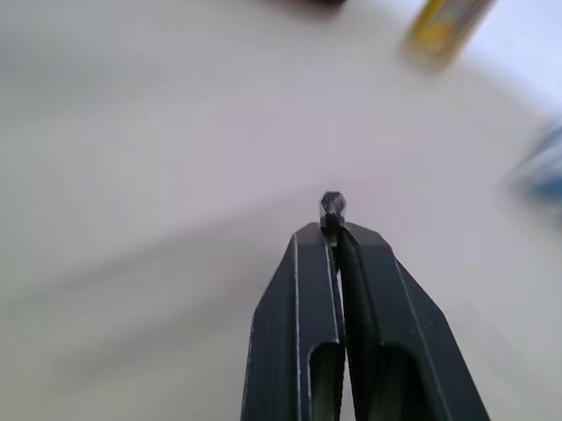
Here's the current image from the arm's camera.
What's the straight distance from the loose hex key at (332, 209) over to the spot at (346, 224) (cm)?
0.7 centimeters
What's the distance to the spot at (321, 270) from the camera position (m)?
0.073 meters
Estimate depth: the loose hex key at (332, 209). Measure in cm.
9.5 centimeters
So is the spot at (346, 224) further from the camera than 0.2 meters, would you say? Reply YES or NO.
NO
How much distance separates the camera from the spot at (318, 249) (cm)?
8.0 centimeters
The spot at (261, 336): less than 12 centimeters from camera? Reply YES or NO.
YES
